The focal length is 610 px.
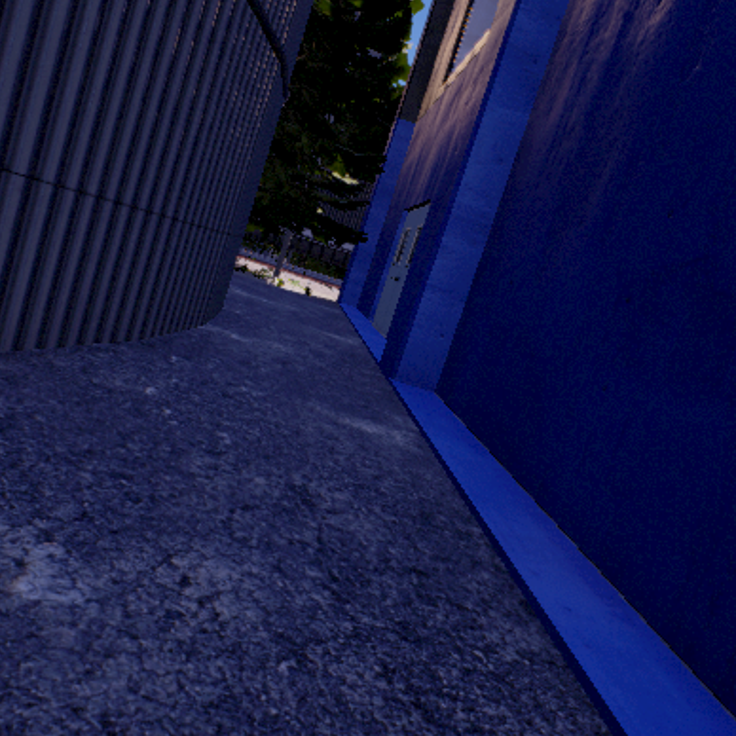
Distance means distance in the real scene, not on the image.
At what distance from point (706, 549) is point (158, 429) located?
2409mm

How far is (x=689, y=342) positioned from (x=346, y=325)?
28.2ft

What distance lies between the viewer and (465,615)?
222 cm

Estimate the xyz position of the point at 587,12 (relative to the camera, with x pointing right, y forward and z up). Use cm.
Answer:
(194, 531, 317)

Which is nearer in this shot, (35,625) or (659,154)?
(35,625)

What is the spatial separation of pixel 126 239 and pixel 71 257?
527 mm

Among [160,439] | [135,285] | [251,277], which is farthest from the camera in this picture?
[251,277]

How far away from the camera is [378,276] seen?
13.8m

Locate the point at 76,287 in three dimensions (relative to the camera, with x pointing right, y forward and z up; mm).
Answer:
(-1837, 3733, 514)

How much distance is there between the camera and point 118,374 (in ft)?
11.9

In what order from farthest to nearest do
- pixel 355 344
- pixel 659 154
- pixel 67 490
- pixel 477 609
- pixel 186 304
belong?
1. pixel 355 344
2. pixel 186 304
3. pixel 659 154
4. pixel 477 609
5. pixel 67 490

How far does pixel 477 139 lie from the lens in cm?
608

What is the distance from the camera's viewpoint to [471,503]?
335 cm

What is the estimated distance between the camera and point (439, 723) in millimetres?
1628

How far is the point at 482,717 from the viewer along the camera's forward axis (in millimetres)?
1710

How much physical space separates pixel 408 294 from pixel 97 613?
18.3ft

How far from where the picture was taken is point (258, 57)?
515 cm

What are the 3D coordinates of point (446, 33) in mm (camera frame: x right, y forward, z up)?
(1950, 14857, 8407)

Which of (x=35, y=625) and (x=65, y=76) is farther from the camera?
(x=65, y=76)

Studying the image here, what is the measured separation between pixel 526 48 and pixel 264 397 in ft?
14.6

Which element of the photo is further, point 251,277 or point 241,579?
point 251,277

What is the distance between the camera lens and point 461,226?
6.24m

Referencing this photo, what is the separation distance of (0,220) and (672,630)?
11.7 feet
